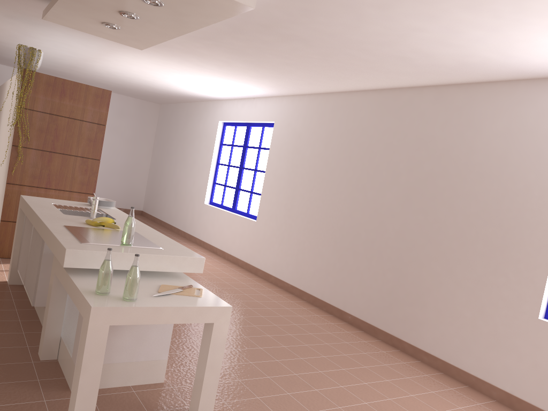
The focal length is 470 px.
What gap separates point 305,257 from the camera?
18.9 feet

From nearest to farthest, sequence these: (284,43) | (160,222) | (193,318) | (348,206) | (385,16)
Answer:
(193,318)
(385,16)
(284,43)
(348,206)
(160,222)

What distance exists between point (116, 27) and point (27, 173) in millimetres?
2078

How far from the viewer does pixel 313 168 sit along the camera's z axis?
583cm

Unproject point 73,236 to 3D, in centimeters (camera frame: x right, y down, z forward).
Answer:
(-121, 19, 286)

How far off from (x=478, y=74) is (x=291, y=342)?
2.72m

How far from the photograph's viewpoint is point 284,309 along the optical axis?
511 centimetres

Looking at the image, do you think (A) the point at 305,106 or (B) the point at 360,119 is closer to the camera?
(B) the point at 360,119

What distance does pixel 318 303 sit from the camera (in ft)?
17.9

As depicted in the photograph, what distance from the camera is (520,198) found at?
12.1 ft

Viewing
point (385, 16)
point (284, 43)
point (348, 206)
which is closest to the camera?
point (385, 16)

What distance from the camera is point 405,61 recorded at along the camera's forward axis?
152 inches

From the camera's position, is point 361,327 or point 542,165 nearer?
point 542,165

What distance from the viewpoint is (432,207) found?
14.2ft

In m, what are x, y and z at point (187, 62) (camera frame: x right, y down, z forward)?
(-1.01, -1.66, 5.51)

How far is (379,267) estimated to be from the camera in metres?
4.78

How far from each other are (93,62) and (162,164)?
3505 mm

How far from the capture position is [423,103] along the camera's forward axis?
457 centimetres

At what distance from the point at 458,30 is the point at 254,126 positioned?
453 cm

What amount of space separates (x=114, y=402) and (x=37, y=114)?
3562 millimetres

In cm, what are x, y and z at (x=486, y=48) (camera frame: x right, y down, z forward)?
(145, -107, 324)

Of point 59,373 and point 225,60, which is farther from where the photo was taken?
point 225,60

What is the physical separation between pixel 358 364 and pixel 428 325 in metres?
0.81
